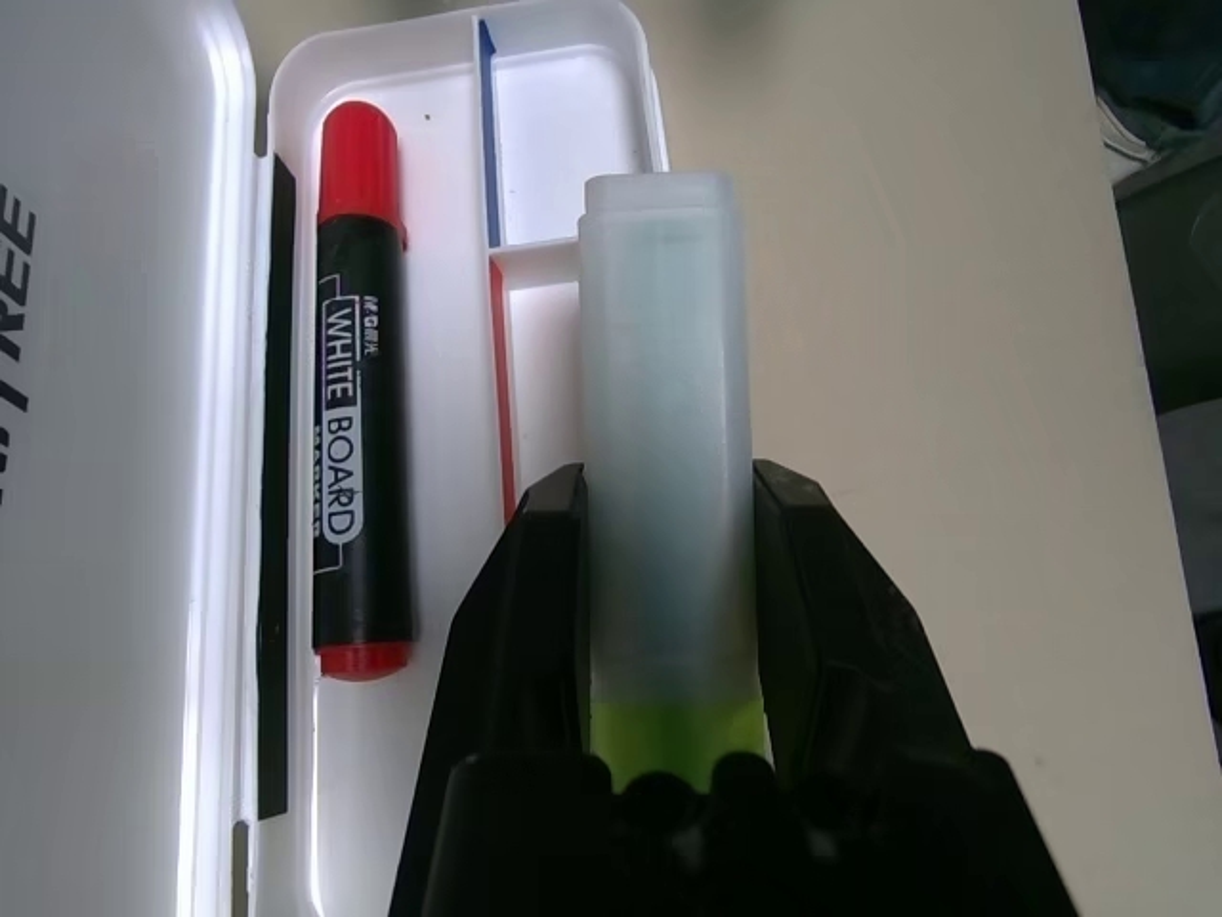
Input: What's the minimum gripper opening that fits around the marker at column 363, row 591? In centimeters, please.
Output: Around 1.7 cm across.
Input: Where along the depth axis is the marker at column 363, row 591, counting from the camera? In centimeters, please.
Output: Somewhere near 13.7 cm.
